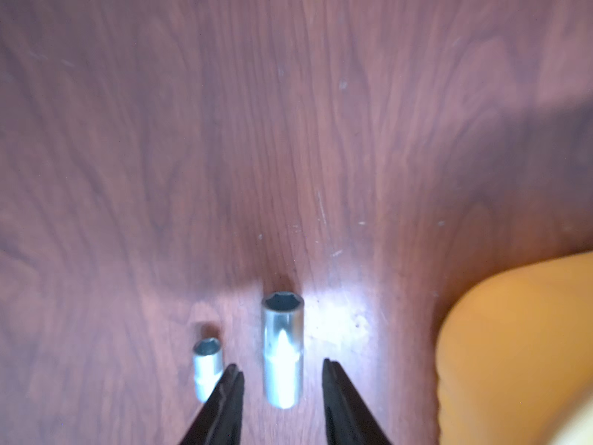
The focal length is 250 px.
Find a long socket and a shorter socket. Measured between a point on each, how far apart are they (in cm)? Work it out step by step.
Long socket: pixel (282, 346), depth: about 11.1 cm
Shorter socket: pixel (207, 365), depth: about 11.8 cm
Offset in the image plane: about 3.7 cm
Depth offset = 11.8 - 11.1 = 0.7 cm
Distance = sqrt(offset in the image plane^2 + depth offset^2) = sqrt(3.7^2 + 0.7^2) = 3.8 cm
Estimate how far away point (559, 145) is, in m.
0.11
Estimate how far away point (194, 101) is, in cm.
10.5
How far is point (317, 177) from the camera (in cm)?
11.2
